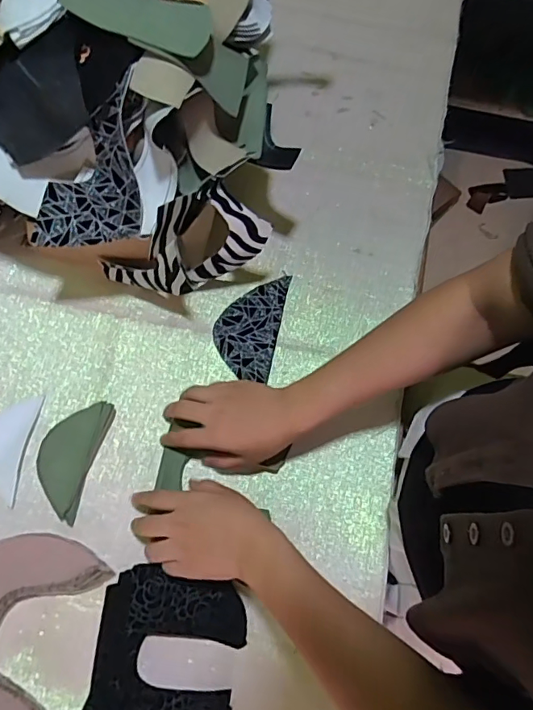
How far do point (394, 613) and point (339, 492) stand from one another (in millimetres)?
126

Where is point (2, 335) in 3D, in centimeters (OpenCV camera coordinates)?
(-29.2, -2.2, 55.3)

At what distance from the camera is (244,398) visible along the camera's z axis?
478mm

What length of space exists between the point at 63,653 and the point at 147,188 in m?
0.44

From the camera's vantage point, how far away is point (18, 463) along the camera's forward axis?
517mm

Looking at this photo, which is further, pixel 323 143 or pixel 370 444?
pixel 323 143

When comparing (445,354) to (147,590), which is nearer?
(445,354)

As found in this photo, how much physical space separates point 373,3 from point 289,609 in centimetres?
80.4

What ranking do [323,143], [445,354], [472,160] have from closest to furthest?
[445,354]
[323,143]
[472,160]

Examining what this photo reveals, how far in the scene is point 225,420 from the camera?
469 mm

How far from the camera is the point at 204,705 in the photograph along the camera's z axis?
18.29 inches

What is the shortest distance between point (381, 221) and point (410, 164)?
9.1 centimetres

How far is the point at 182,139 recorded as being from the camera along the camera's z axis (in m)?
0.45

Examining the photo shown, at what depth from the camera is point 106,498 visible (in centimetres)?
51.7

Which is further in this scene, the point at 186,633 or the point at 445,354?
the point at 186,633

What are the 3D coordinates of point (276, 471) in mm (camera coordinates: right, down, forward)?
(10, 121, 527)

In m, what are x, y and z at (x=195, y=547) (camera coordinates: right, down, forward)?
(-0.061, 0.165, 0.438)

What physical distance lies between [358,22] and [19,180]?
1.767ft

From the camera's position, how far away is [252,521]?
44.5 centimetres

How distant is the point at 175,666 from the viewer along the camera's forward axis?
18.85 inches

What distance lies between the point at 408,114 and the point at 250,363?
401 millimetres

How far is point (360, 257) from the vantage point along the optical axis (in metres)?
0.59

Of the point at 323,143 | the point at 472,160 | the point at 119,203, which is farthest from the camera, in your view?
the point at 472,160
